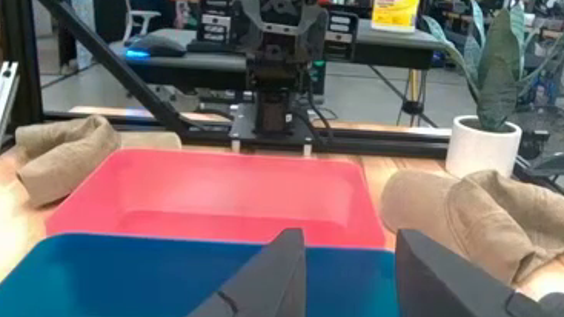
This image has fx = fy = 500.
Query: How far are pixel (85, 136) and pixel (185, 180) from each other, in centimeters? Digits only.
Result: 16
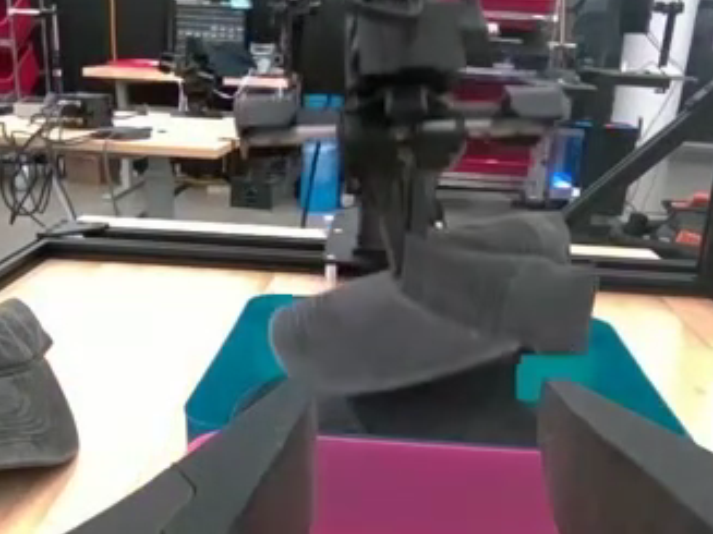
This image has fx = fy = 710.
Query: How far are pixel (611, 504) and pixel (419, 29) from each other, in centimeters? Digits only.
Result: 30
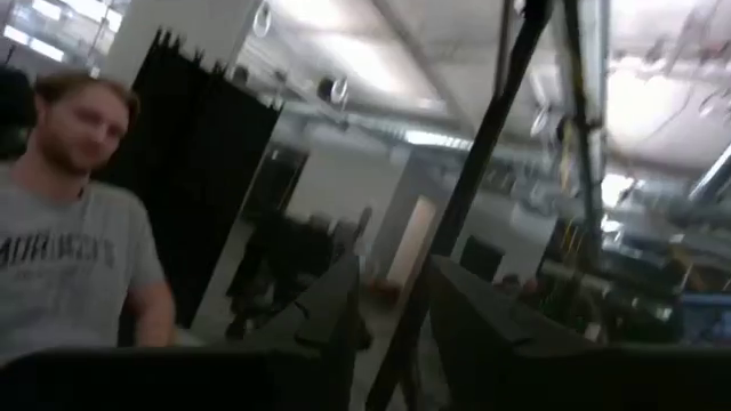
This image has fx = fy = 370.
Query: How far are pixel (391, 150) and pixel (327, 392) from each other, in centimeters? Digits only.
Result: 417
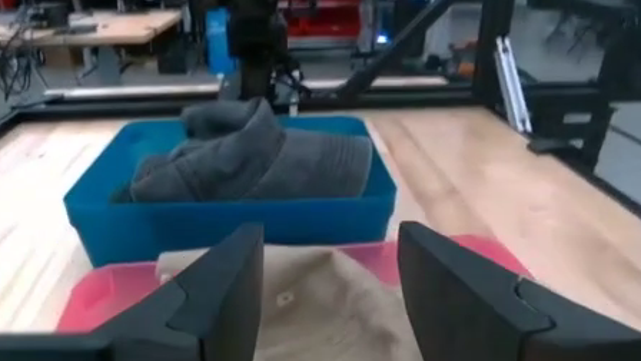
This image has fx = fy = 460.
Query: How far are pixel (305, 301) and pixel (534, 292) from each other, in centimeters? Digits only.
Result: 18
